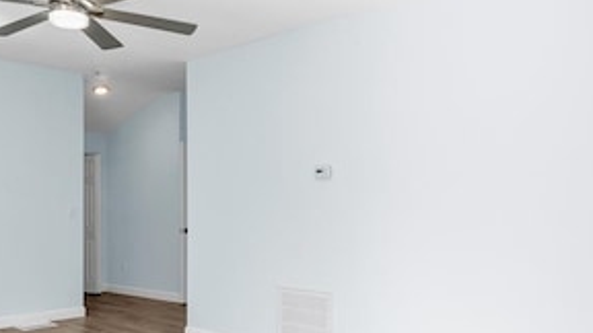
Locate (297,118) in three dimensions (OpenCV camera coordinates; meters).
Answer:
(0.01, -0.38, 5.00)

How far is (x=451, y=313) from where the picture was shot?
154 inches

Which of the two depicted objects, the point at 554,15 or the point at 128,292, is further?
the point at 128,292

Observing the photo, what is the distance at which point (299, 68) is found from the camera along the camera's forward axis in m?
5.01

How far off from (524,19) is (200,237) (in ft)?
11.5

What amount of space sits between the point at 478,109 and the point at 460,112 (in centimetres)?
13

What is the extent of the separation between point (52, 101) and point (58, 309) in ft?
7.51

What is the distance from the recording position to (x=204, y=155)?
588 cm

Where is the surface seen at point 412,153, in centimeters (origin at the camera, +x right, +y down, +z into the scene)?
(79, -8, 418)

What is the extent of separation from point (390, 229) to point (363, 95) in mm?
993

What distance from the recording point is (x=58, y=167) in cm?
684

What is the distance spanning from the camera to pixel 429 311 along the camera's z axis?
4026 mm

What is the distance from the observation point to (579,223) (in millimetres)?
3397

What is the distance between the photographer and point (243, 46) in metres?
5.51

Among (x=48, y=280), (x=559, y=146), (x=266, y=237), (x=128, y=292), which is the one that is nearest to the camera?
(x=559, y=146)

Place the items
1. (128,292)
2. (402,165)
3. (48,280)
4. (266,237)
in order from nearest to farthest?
(402,165)
(266,237)
(48,280)
(128,292)

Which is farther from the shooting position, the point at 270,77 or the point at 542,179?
the point at 270,77

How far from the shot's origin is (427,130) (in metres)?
4.11

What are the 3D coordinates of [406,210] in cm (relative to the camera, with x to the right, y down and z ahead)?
(76, 31, 420)

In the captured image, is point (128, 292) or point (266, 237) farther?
point (128, 292)

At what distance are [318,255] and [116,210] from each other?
5221 millimetres

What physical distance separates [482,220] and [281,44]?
2.31m

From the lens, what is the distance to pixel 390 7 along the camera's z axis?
439 cm
